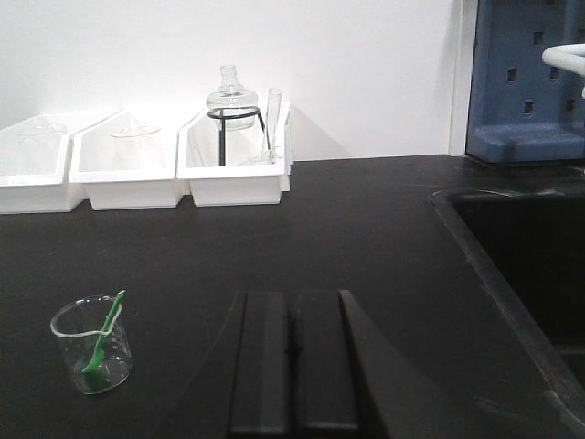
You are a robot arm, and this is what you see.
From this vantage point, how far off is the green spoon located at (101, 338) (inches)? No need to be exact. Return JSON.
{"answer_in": 13}
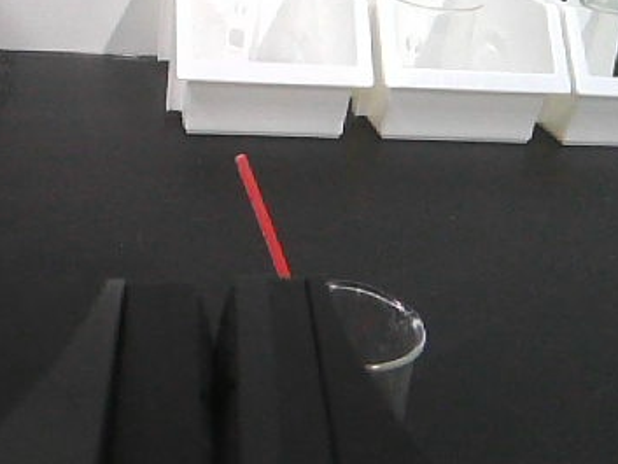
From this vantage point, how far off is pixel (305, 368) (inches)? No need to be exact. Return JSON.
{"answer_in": 4}
